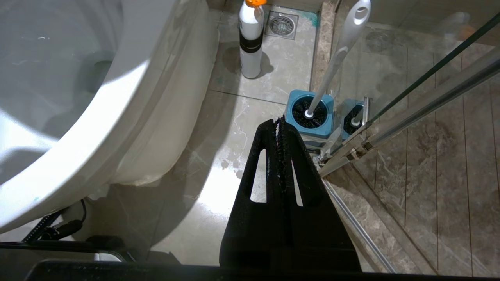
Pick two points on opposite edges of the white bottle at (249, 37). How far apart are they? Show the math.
Actual size ~ 5.7 cm
Edge pixels: (240, 37), (262, 39)
Size in the image = sqrt((262 - 240)**2 + (39 - 37)**2) = 22 px
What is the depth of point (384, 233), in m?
0.620
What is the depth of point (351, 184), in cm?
66.0
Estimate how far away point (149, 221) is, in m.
0.669
